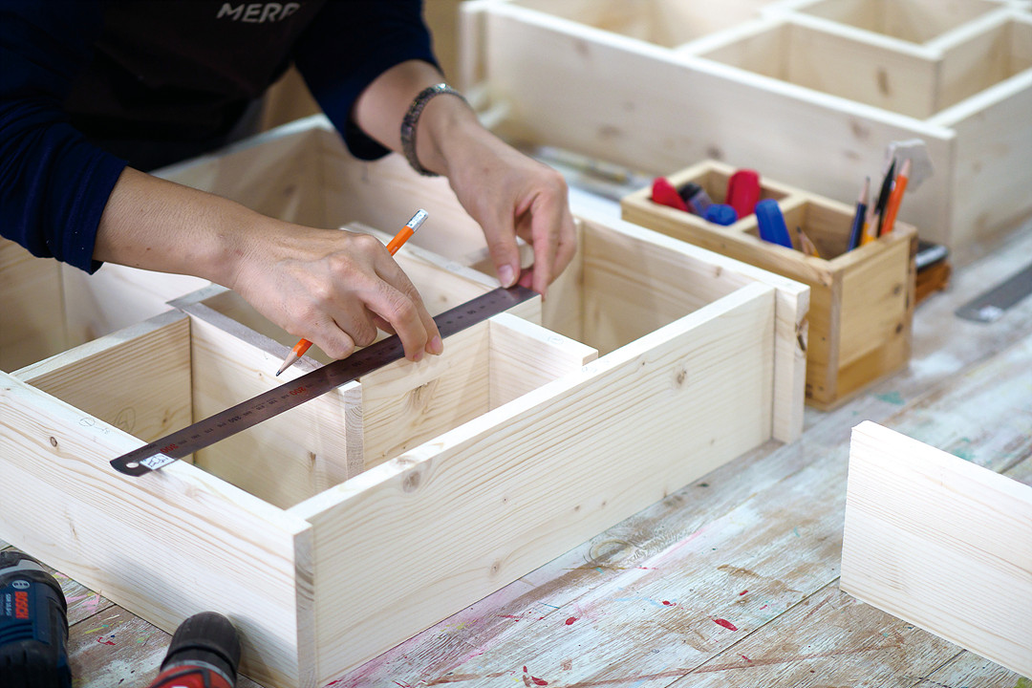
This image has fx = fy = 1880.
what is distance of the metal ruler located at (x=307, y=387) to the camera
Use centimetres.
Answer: Estimated at 111.7 centimetres.
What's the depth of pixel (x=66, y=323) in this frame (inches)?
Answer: Somewhere near 53.1 inches.
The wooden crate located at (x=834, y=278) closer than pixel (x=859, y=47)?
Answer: Yes.
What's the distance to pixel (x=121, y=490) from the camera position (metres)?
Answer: Roughly 1.059 metres from the viewpoint.
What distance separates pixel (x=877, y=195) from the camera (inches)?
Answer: Maybe 51.8 inches.
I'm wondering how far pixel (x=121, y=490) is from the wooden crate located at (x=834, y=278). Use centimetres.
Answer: The distance is about 49.3 centimetres.
